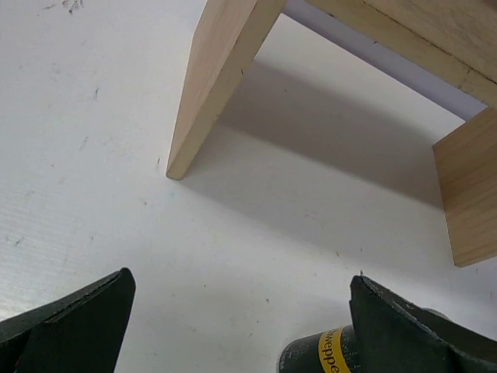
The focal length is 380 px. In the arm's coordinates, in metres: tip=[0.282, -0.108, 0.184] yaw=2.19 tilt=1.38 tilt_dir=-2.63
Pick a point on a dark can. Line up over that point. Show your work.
Dark can: at (319, 366)
Spot straight below the gripper: (140, 350)
Gap right in the image ≈ 0.115 m
Gap up in the image ≈ -0.009 m
Image right, in the arm's axes = (cos(yaw), sin(yaw)) = (cos(2.19), sin(2.19)) = (-0.580, 0.814)
Image up, in the arm's axes = (-sin(yaw), cos(yaw)) = (-0.814, -0.580)
Move = gap right × image right + gap up × image up = 0.115 × (-0.580, 0.814) + (-0.009) × (-0.814, -0.580) = (-0.059, 0.099) m
New position = tip + move = (0.282, -0.108) + (-0.059, 0.099) = (0.223, -0.009) m
Distance to move = √((-0.059)² + 0.099²) = 0.115 m
Lined up already (within 0.02 m)? 0.115 ≥ 0.02, so no
